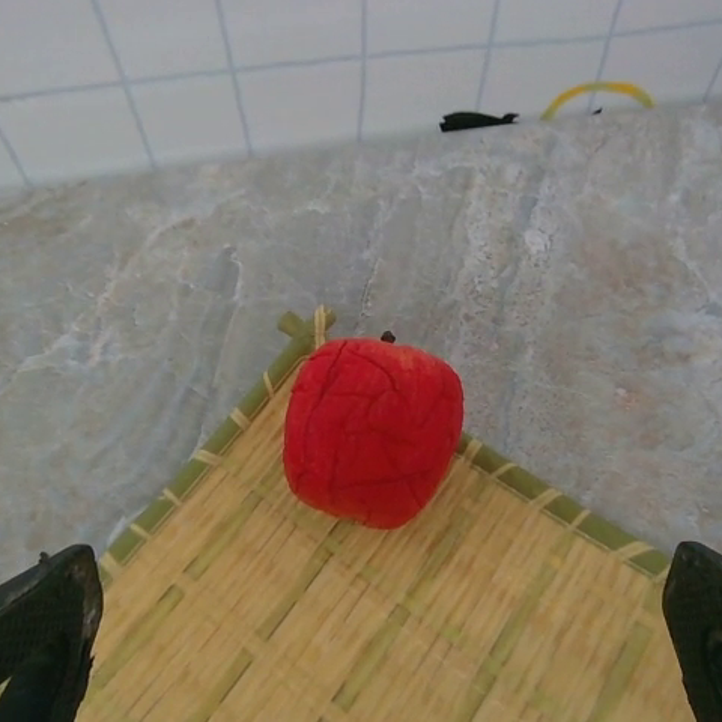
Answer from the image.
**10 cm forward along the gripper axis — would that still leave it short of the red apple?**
Nope

